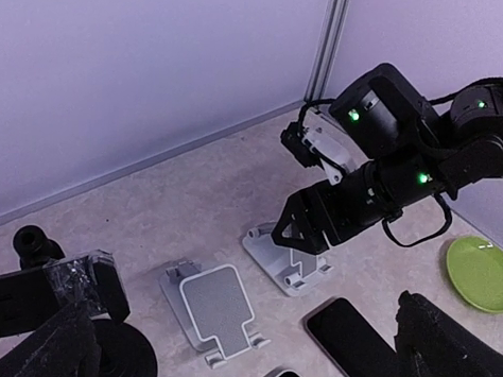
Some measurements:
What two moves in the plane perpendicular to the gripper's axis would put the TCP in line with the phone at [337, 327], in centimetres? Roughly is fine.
right by 12 centimetres, then down by 30 centimetres
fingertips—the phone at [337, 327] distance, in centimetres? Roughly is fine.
38 centimetres
